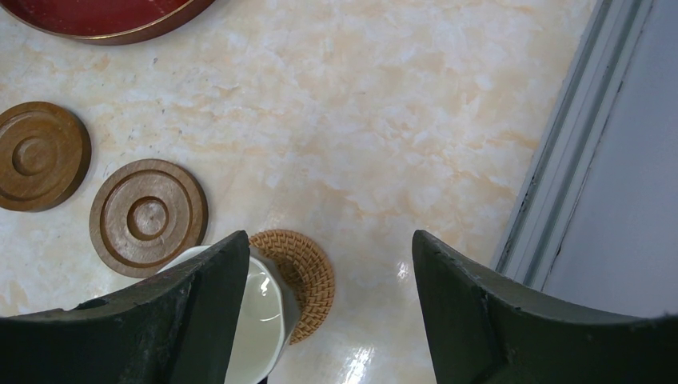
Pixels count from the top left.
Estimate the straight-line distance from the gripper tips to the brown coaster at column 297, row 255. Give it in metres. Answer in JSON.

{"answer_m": 0.164}

